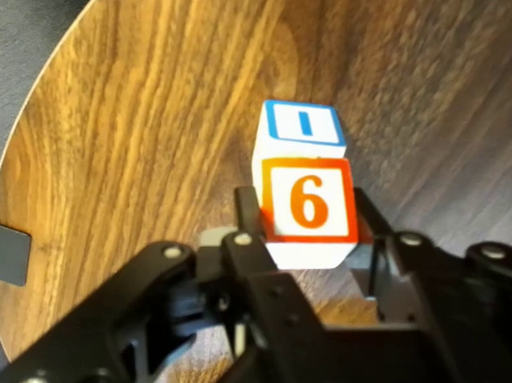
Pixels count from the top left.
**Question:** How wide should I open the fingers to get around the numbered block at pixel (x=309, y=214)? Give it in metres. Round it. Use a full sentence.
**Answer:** The real width of the numbered block at pixel (x=309, y=214) is roughly 0.03 m.

